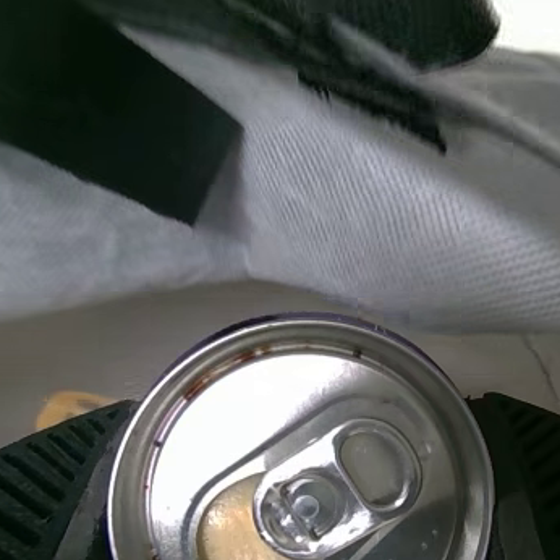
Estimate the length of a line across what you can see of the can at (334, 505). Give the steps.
True size ≈ 5.5 cm
Edges: (109, 505), (491, 505)
Size in the image = 491 − 109 = 382 px
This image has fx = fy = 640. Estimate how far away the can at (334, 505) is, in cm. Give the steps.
Distance = focal length × true size / size in the image = 640 × 5.5 / 382 = 9.2 cm
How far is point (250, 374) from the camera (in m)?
0.094
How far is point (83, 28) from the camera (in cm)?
9.4
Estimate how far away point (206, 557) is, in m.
0.090
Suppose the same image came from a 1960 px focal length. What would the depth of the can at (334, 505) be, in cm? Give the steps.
Distance = focal length × true size / size in the image = 1960 × 5.5 / 382 = 28.2 cm
